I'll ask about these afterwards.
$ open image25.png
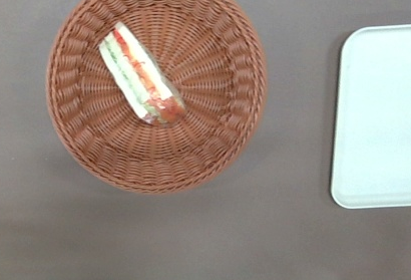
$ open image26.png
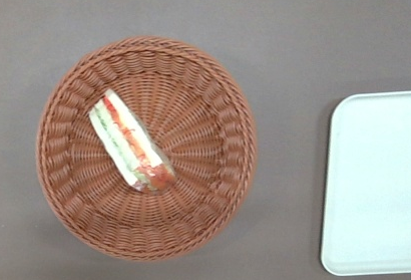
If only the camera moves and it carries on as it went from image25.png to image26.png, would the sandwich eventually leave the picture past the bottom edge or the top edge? the bottom edge
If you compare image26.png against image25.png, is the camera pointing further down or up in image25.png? down
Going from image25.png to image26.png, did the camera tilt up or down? up
